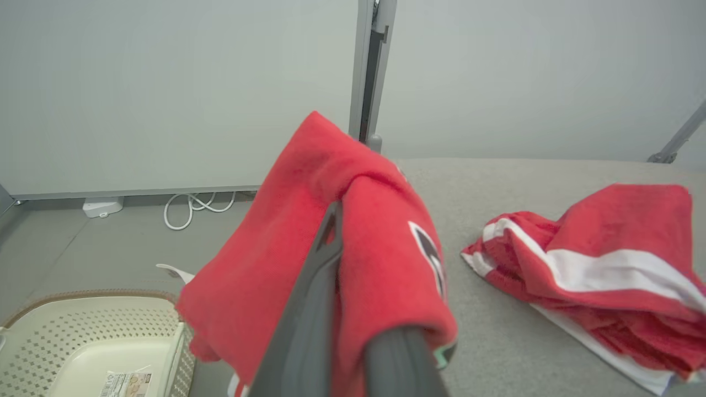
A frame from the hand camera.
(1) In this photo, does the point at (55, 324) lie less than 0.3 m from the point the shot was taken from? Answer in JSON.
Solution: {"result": false}
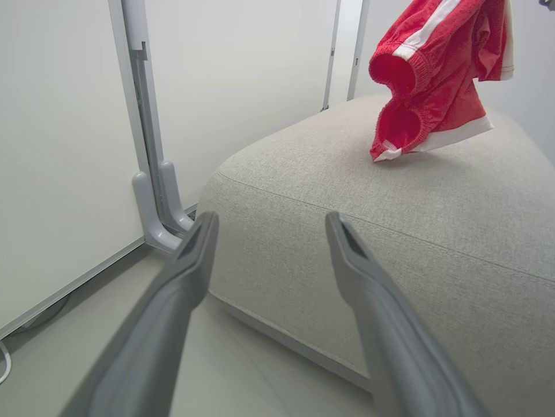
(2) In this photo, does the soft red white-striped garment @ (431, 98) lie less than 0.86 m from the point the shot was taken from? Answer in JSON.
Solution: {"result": true}
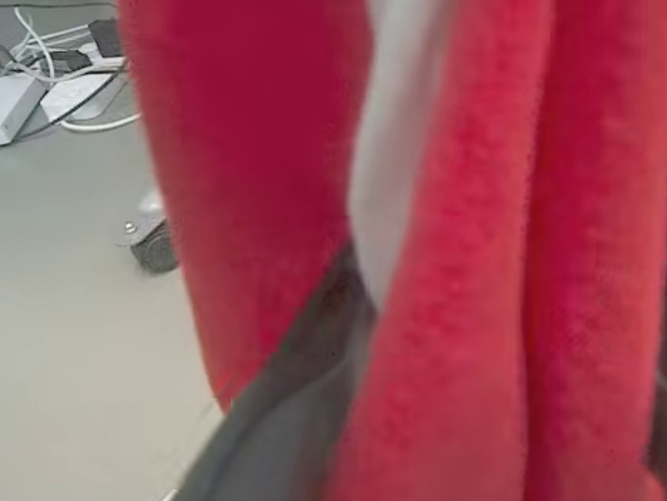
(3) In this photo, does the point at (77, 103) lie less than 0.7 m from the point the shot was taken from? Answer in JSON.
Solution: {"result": false}
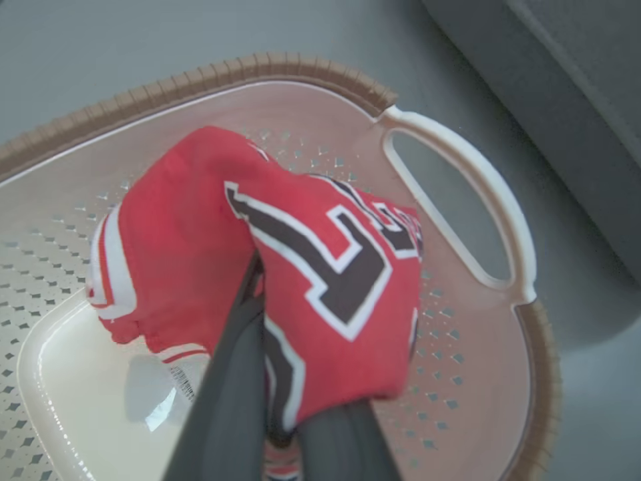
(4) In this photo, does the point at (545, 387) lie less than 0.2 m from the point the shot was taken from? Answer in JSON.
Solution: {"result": true}
